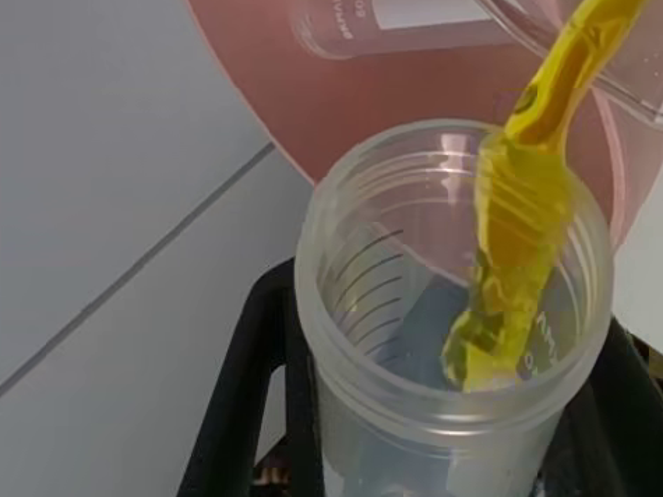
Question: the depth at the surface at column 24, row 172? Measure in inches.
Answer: 13.8

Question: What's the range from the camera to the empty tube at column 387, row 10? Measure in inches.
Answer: 9.6

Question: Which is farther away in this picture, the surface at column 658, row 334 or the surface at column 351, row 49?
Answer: surface at column 658, row 334

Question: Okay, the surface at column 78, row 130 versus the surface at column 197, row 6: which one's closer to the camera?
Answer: surface at column 197, row 6

